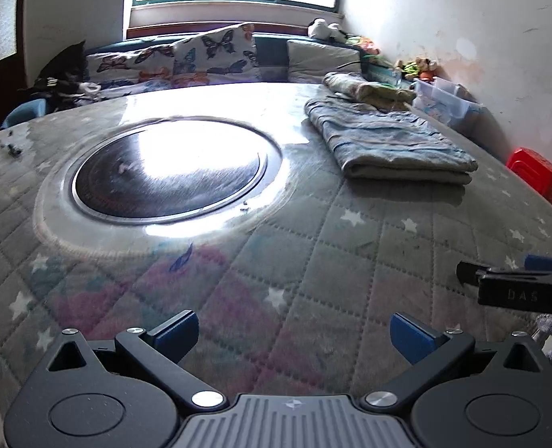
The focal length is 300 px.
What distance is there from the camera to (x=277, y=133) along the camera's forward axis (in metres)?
0.417

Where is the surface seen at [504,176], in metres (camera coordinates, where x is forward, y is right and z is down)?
(0.439, 0.430, -0.099)

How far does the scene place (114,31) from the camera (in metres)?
1.520

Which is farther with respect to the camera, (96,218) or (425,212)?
(425,212)

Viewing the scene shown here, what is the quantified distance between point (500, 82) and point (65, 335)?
2.146 metres

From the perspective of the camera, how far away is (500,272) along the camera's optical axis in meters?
0.168

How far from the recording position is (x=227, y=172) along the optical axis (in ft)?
1.063

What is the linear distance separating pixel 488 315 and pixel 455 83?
6.937 feet

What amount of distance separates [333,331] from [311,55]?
221.2 centimetres

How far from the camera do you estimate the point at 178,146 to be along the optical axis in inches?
14.43

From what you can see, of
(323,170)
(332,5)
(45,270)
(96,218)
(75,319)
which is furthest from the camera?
(332,5)

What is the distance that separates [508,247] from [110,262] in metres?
0.400

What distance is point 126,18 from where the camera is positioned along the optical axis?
5.385 feet

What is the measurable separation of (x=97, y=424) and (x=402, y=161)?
1.190 ft

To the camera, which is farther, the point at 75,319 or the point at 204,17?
the point at 204,17

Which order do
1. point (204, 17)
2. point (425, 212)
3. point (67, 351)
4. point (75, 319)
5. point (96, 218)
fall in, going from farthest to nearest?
point (204, 17) > point (425, 212) > point (96, 218) > point (75, 319) > point (67, 351)

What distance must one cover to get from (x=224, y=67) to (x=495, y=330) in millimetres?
2014

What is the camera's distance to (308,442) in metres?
0.047

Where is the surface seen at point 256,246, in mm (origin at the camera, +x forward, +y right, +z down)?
(237, -15, 18)

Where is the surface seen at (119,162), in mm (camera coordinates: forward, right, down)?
(326, -193, -77)

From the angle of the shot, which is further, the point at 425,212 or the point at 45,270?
the point at 425,212

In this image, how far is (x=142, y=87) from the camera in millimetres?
1529

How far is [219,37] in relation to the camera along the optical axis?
167.3cm
